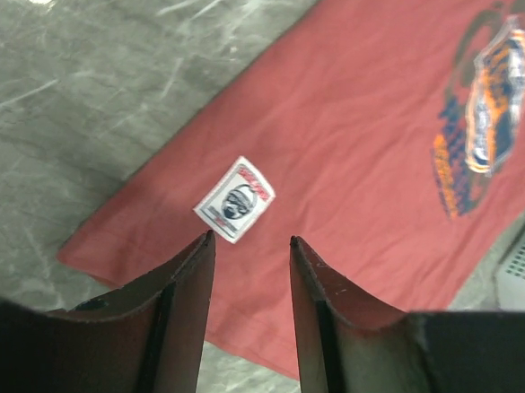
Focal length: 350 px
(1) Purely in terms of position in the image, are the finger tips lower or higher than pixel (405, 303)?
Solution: higher
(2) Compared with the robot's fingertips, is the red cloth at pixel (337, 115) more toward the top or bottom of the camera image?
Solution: top
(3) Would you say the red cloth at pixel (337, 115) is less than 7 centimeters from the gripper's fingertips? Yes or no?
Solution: no
